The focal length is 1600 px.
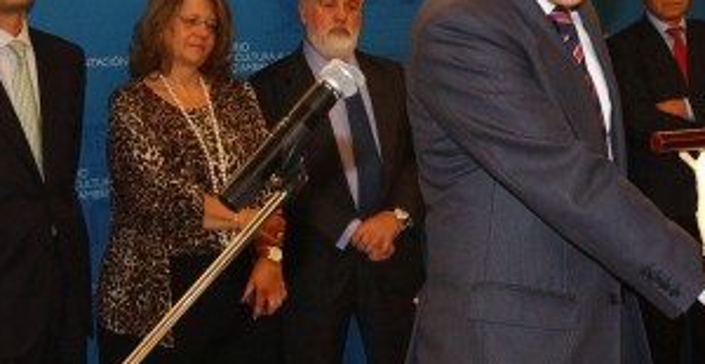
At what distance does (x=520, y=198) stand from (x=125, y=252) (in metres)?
2.37

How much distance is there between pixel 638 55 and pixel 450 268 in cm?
327

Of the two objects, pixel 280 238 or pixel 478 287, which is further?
pixel 280 238

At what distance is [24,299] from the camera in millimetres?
4223

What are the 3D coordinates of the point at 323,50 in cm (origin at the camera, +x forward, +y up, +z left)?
(480, 39, 9)

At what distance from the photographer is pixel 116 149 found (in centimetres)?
442

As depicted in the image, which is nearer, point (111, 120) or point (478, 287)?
point (478, 287)

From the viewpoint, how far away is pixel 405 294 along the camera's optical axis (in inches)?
191

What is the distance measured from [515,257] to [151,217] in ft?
7.32

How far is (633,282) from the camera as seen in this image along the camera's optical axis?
2.12 m

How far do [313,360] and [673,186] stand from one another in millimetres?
1416

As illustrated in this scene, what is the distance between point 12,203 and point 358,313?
3.69ft

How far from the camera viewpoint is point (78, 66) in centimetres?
445

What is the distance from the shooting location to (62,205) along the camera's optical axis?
14.2ft

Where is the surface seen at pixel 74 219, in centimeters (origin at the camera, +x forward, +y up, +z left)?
(436, -10, 74)

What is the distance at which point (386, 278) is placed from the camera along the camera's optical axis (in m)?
4.81

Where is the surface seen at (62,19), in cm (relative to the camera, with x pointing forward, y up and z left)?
(460, 46, 81)

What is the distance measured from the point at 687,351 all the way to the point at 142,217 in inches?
93.2

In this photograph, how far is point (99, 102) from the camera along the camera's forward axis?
465cm

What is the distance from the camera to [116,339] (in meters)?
4.40

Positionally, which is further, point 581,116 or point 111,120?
point 111,120
